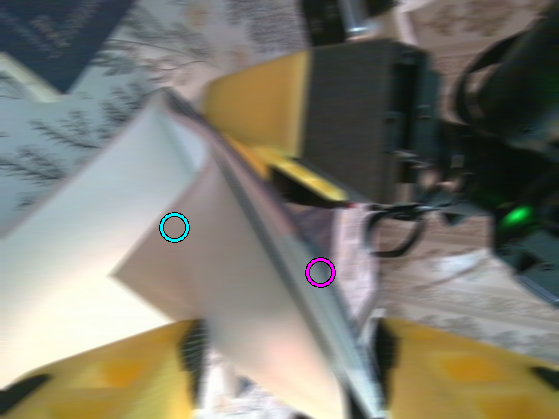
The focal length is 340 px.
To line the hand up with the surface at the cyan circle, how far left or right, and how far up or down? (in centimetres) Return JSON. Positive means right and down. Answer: {"right_cm": -3.1, "down_cm": -2.8}
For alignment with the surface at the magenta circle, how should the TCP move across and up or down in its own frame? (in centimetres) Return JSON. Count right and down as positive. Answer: {"right_cm": 0.7, "down_cm": -2.2}
